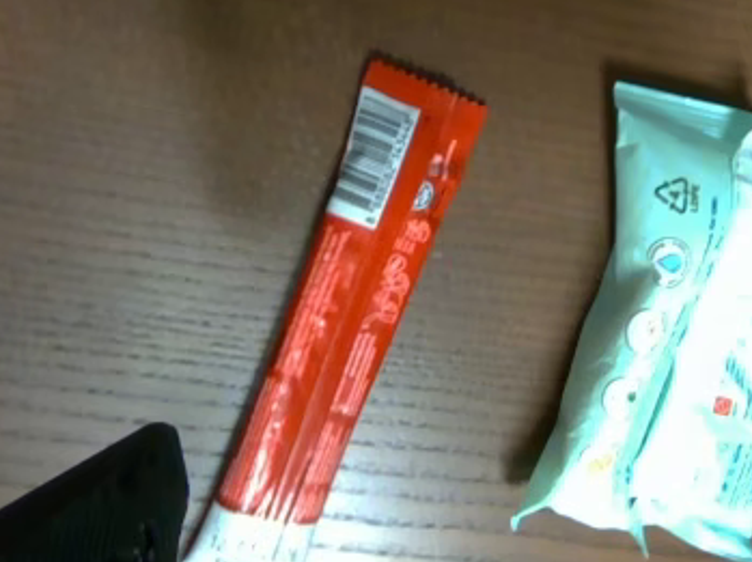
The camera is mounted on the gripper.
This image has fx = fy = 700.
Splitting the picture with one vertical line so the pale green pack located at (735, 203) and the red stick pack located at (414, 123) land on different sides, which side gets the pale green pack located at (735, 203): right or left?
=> right
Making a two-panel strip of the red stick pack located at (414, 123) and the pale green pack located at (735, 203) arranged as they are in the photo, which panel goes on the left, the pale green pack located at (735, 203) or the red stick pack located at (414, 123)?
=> the red stick pack
